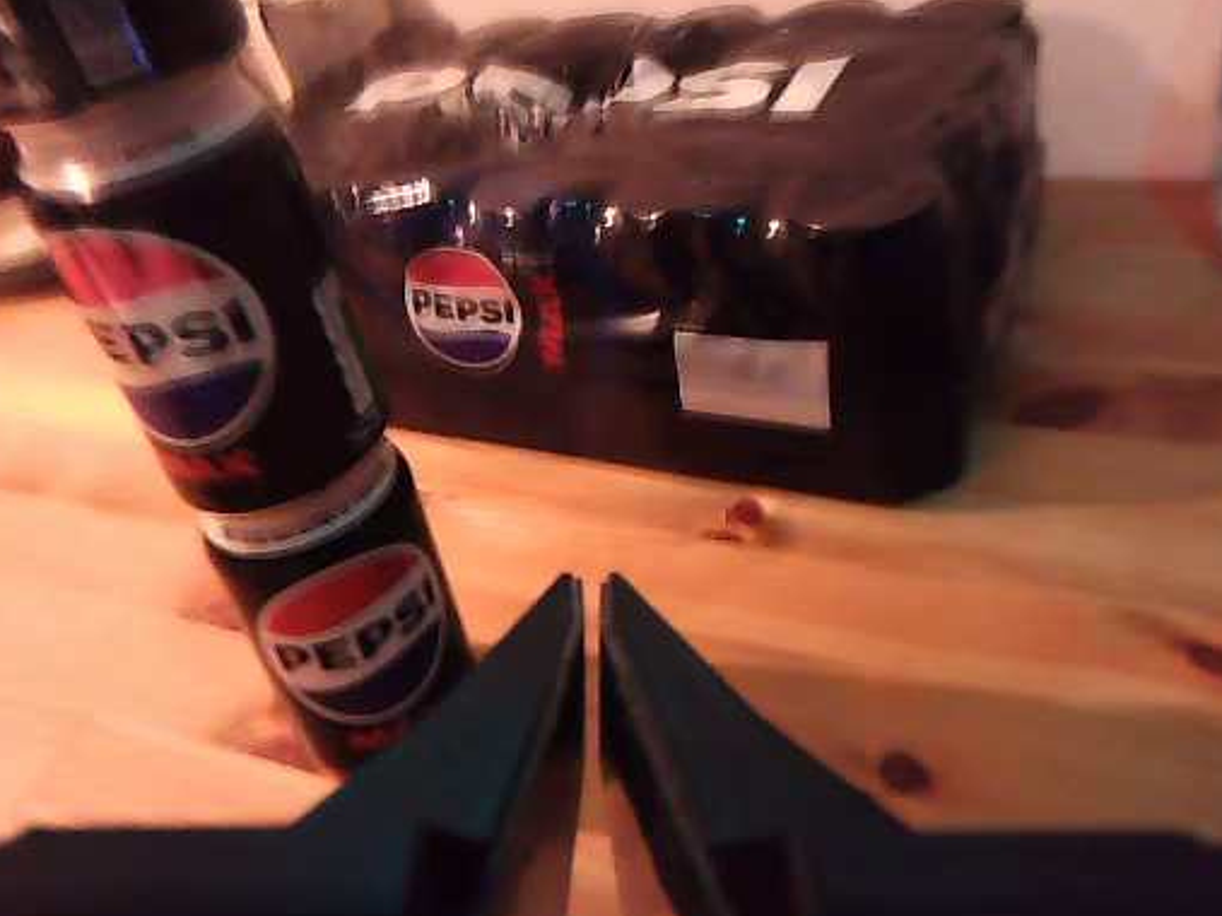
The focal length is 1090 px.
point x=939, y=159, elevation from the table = 117 mm
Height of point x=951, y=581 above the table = 0 mm
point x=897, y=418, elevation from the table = 40 mm
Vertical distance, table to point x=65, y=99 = 237 mm
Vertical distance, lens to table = 295 mm
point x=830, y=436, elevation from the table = 31 mm
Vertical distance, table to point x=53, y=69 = 243 mm
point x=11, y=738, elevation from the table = 0 mm
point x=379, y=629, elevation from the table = 64 mm
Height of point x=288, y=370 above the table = 157 mm
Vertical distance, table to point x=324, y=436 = 134 mm
